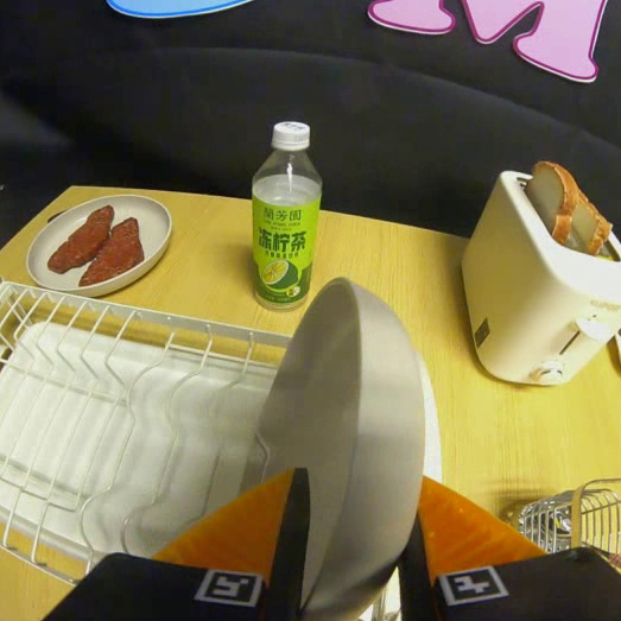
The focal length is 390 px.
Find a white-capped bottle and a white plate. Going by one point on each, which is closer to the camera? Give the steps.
White-capped bottle: pixel (286, 181), depth ≈ 29.2 cm
White plate: pixel (138, 207), depth ≈ 45.3 cm
Depths: 29.2 < 45.3
Closer: white-capped bottle
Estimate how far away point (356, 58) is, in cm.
40.8
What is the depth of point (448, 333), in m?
0.42
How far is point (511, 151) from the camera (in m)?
0.52
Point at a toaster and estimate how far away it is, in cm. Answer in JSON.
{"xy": [556, 296], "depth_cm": 28.3}
